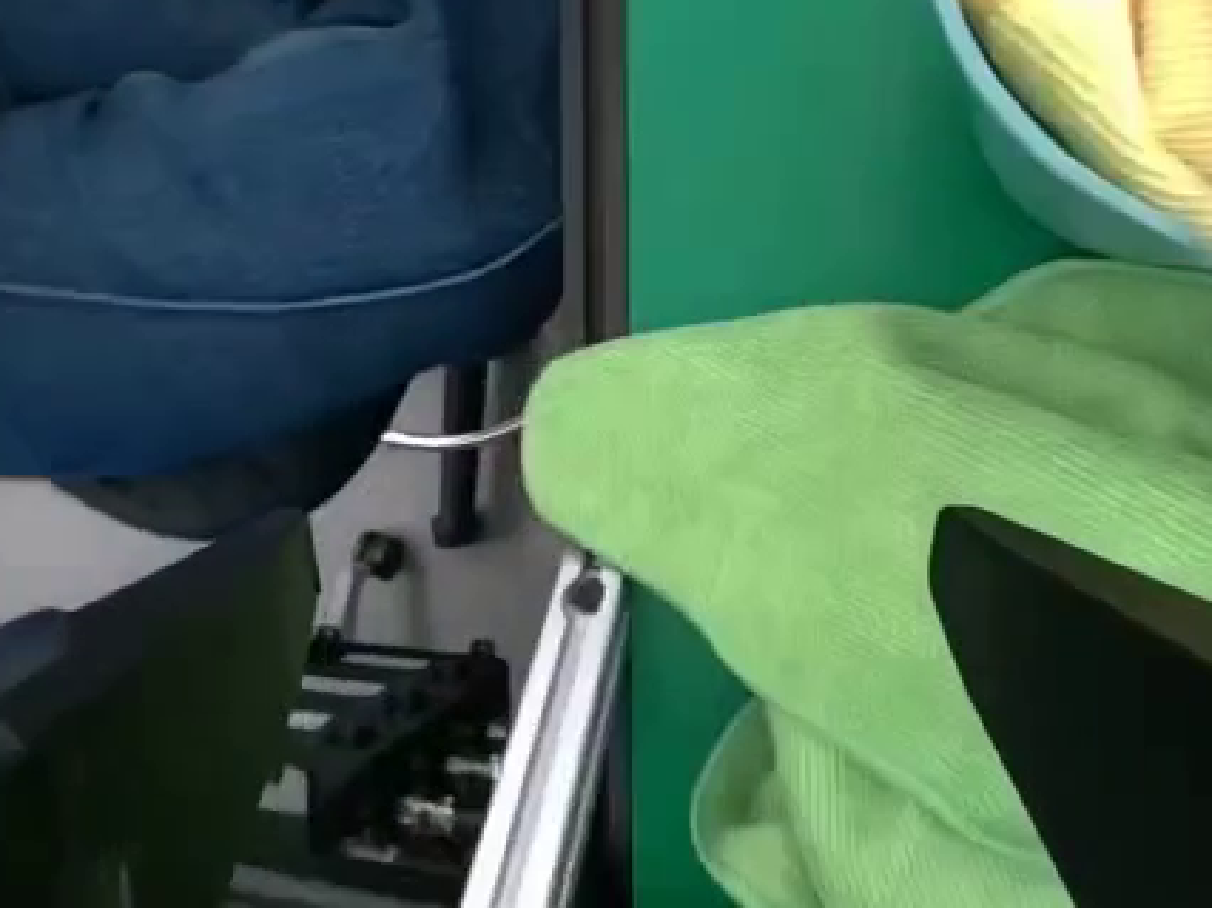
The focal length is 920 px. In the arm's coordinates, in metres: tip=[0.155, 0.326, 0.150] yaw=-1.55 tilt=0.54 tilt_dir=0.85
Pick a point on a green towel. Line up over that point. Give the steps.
Green towel: at (926, 479)
Spot straight below the gripper: (801, 471)
Error right in the picture: about 0.028 m
Error up in the picture: about -0.001 m
Picture right, in the arm's axes = (cos(yaw), sin(yaw)) = (cos(-1.55), sin(-1.55)) = (0.021, -1.000)
Picture up, in the arm's axes = (-sin(yaw), cos(yaw)) = (1.000, 0.021)
Move = error right * picture right + error up * picture up = 0.028 * (0.021, -1.000) + (-0.001) * (1.000, 0.021) = (0.000, -0.028) m
Goal = tip + move = (0.155, 0.326) + (0.000, -0.028) = (0.155, 0.298) m
Length of the move = sqrt(0.000^2 + (-0.028)^2) = 0.028 m
Already lined up (within 0.02 m)? 0.028 >= 0.02, so no
